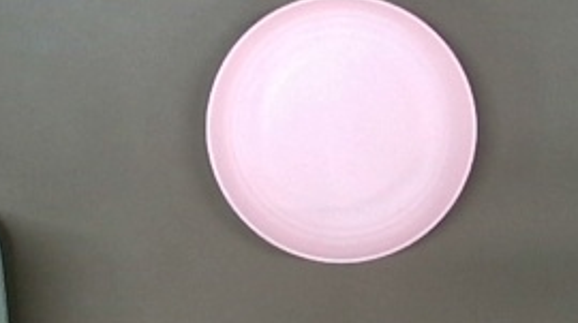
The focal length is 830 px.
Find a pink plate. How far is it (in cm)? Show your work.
Pixel: (343, 125)
Edges: (208, 128), (476, 128)
Span in the image = 476 − 208 = 268 px
Real span ≈ 19.8 cm
Distance from the camera = focal length × real span / span in the image = 830 × 19.8 / 268 = 61.3 cm
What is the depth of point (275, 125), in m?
0.638
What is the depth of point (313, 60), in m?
0.631
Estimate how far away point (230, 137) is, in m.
0.630
